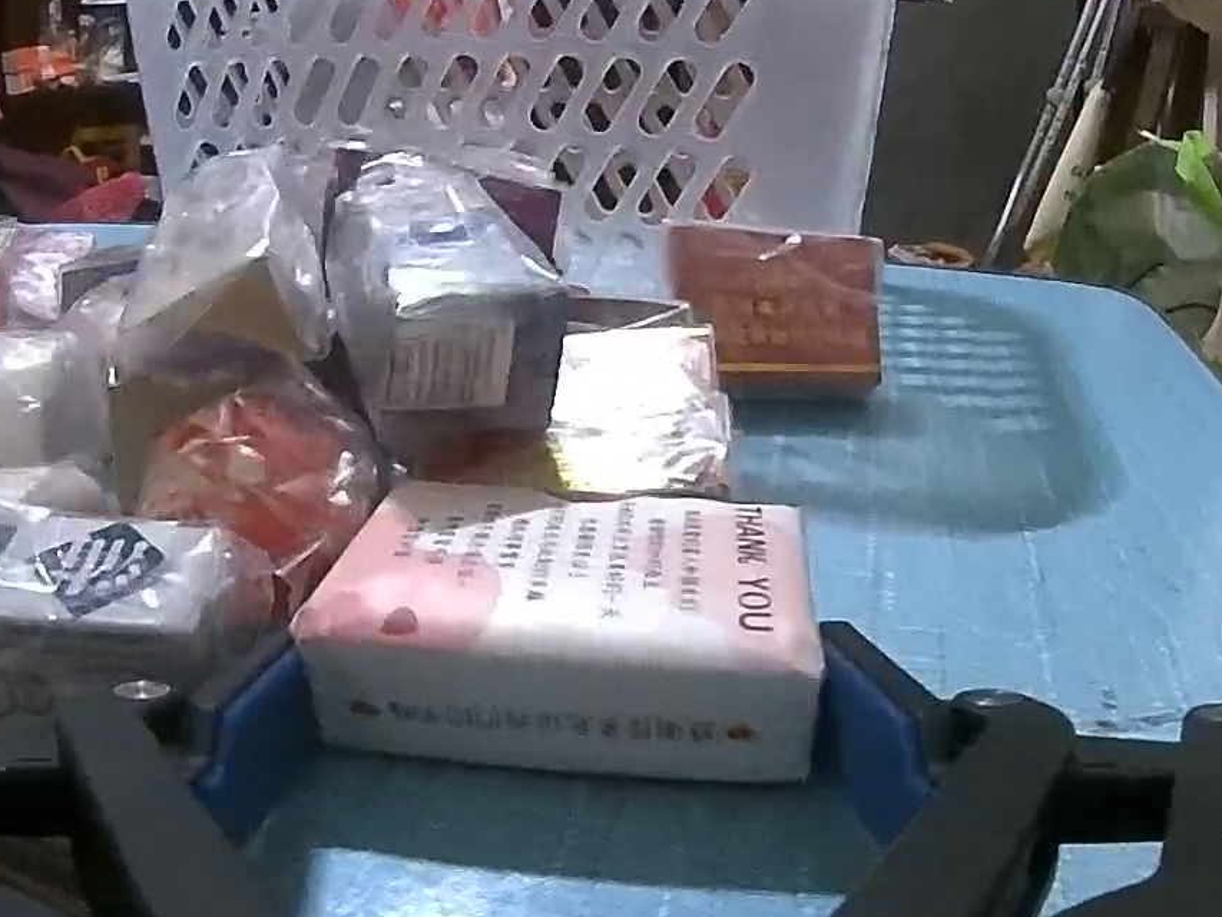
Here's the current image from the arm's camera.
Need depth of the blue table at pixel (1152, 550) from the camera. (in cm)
Looks like 20.6 cm.
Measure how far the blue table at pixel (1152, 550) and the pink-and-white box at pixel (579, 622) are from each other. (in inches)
About 5.8 in apart.
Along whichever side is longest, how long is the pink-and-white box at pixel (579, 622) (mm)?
I'd guess 65 mm.
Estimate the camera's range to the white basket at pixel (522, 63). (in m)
0.298 m.
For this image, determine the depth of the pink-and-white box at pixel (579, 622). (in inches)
I'd say 5.0 in.
